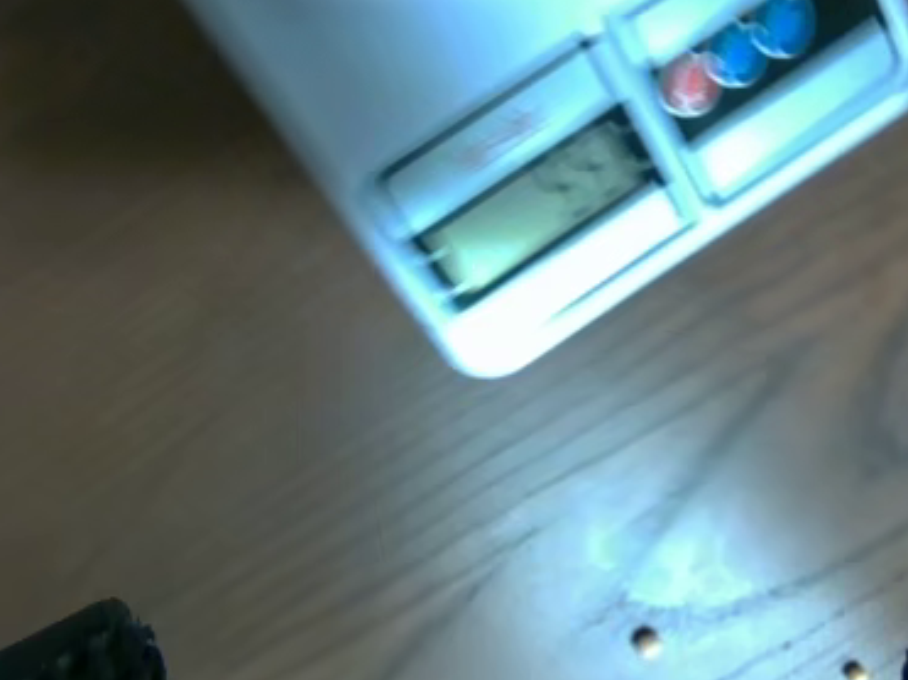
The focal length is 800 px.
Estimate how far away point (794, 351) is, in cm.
24.4
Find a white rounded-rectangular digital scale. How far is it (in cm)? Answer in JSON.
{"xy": [549, 99], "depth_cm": 19.8}
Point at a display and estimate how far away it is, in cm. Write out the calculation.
Location: (588, 172)
Edges: (440, 273), (635, 142)
Size in the image = √((635 - 440)² + (273 - 142)²) = 235 px
Real size ≈ 6.1 cm
Distance from the camera = focal length × real size / size in the image = 800 × 6.1 / 235 = 20.8 cm
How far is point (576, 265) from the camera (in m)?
0.211
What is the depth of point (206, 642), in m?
0.230
